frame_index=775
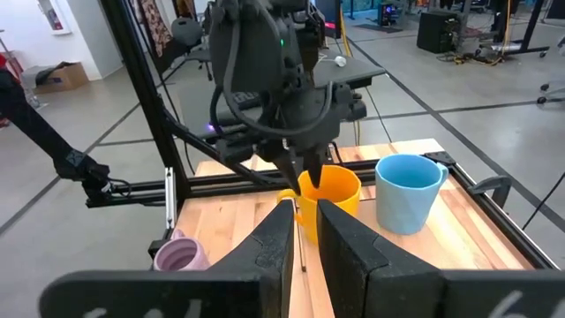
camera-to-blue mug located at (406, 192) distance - 37.8 cm
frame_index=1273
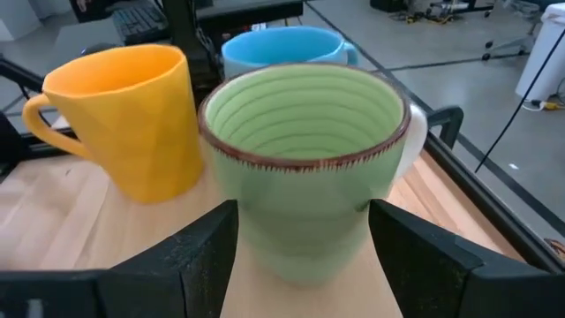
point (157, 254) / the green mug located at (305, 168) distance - 4.9 cm
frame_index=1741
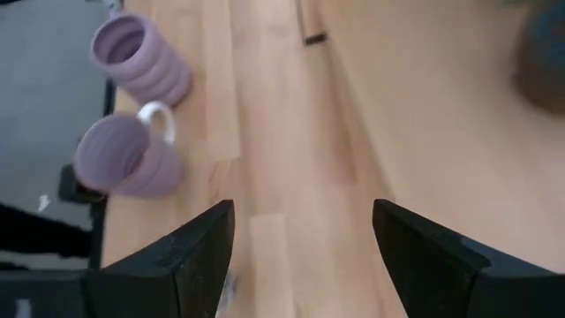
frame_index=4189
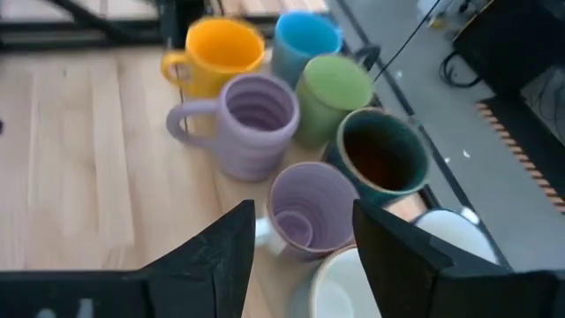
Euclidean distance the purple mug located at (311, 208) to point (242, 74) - 15.6 cm
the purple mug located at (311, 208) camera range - 29.7 cm
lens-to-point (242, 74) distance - 29.8 cm
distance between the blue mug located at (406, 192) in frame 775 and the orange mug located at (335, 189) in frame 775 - 10.5 cm
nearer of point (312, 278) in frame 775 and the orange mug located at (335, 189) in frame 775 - the orange mug located at (335, 189) in frame 775
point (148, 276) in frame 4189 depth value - 3.5 cm
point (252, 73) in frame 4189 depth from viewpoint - 30.2 cm
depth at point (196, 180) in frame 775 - 81.7 cm
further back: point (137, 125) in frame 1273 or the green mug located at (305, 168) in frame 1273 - point (137, 125) in frame 1273
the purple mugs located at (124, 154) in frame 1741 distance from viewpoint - 34.8 cm
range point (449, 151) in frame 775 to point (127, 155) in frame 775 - 287.6 cm
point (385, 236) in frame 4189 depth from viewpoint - 8.0 cm
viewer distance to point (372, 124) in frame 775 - 275.9 cm
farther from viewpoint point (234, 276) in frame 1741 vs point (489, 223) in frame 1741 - point (234, 276) in frame 1741
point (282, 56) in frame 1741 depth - 41.2 cm
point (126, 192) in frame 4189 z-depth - 46.2 cm
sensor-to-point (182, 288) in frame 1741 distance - 6.1 cm
